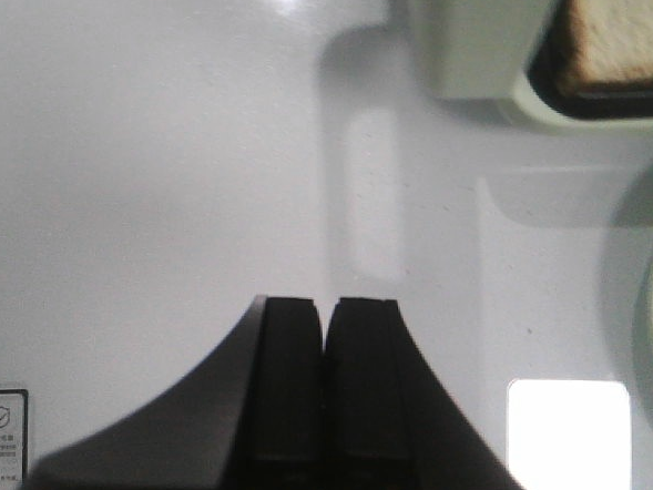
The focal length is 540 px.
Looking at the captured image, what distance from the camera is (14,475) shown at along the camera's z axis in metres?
0.290

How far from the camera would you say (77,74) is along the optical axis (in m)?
0.301

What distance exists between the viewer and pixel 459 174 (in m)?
0.296

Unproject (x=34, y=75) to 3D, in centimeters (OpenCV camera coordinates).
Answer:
(-16.3, -9.4, 30.1)

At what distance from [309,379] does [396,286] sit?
8.17 inches

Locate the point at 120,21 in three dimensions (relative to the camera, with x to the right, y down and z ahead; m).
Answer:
(-0.116, -0.126, 0.303)

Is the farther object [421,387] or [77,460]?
[421,387]

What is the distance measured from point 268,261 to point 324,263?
0.098ft

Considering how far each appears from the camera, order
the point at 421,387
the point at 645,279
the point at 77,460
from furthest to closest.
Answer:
1. the point at 645,279
2. the point at 421,387
3. the point at 77,460

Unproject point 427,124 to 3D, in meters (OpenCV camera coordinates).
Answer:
(0.056, -0.067, 0.298)

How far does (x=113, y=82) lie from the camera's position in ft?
0.987

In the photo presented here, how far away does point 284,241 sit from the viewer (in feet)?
0.968

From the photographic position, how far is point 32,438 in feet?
0.953

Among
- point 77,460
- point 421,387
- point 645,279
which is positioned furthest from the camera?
point 645,279

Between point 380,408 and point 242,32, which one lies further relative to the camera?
point 242,32

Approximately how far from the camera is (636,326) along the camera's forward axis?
287mm

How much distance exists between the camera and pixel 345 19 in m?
0.301

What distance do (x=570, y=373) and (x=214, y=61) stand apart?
254mm

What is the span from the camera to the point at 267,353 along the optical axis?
0.096 metres

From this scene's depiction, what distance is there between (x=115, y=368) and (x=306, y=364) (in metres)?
0.230

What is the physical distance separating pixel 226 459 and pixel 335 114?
9.90 inches

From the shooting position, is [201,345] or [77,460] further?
[201,345]

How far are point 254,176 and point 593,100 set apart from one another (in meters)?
0.170
